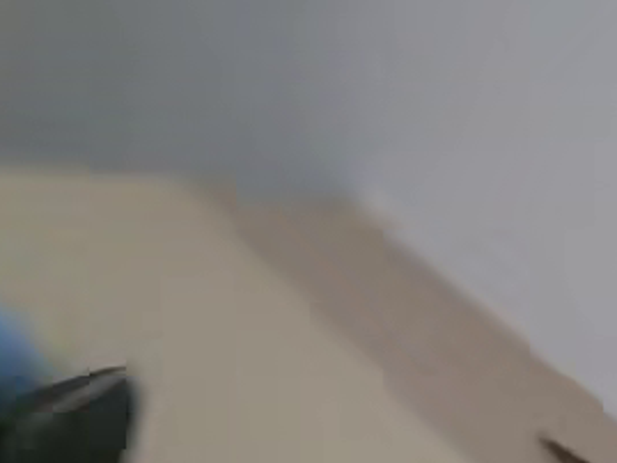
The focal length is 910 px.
Estimate how far from the lens the spot at (464, 264) is. Answer in a sentence.
It's roughly 83.6 cm from the lens.
Depth to the spot at (496, 184), please. Answer in a sentence.
The depth is 81.3 cm.
distance camera the spot at (560, 184)
Answer in a sentence.
Its depth is about 76.5 cm.
what is distance of the spot at (533, 150) to the camera
Tell me briefly.
Maybe 78.6 cm.
Judging from the image, how far is the spot at (586, 212) from the spot at (319, 315)? Tell me briefly.
Around 24.0 cm, point to point.
depth of the spot at (586, 212)
Tell me briefly.
74.6 cm from the camera.
